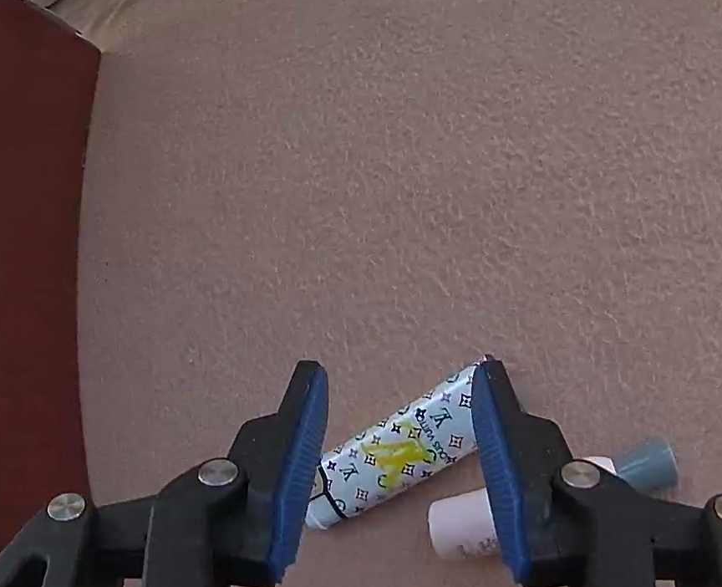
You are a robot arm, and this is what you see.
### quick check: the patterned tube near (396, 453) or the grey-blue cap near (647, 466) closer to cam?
The grey-blue cap

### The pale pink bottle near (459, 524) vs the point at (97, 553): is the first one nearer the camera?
No

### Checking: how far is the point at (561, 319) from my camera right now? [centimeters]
14.8 centimeters

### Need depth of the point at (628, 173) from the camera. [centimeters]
14.4 centimeters

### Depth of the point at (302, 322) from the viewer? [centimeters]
18.5 centimeters

